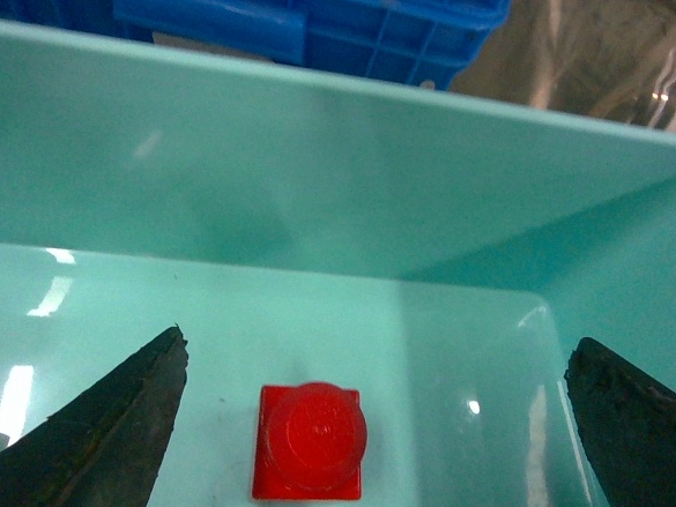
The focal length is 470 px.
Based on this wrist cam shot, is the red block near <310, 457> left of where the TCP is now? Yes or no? Yes.
